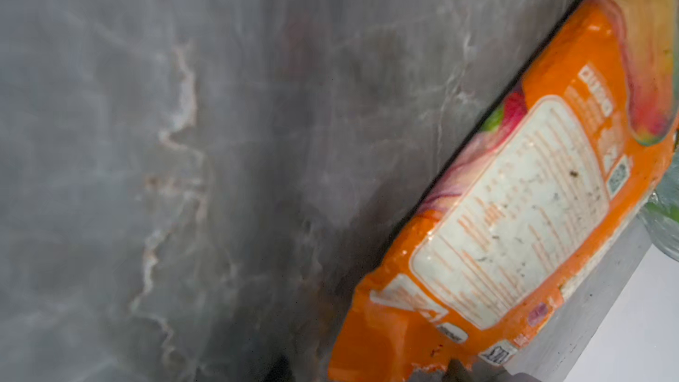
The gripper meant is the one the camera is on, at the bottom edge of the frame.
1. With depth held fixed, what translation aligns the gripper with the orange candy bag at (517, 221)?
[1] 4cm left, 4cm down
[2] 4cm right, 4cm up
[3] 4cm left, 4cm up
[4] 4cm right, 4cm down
2
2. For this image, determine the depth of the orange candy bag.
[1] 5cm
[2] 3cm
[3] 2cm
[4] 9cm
4
